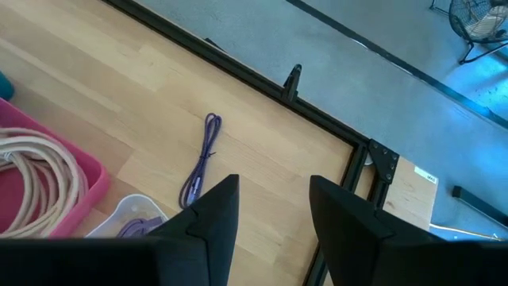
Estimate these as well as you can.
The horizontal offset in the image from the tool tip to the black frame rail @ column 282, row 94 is 4.1 cm to the right.
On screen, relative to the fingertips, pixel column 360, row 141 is higher.
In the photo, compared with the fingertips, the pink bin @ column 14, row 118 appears higher.
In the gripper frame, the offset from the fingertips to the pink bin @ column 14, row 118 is 30.8 cm to the left, 3.0 cm down and 21.2 cm forward.
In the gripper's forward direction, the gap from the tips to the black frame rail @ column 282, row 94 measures 35.0 cm.
